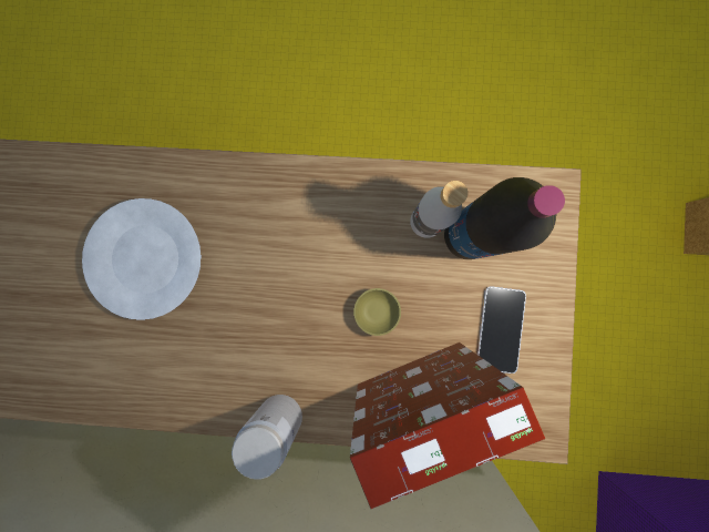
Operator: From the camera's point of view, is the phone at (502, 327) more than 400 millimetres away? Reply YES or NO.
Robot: YES
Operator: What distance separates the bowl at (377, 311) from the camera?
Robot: Roughly 693 millimetres
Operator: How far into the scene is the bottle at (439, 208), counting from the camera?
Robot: Roughly 515 millimetres
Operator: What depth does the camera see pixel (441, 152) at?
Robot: Roughly 1543 millimetres
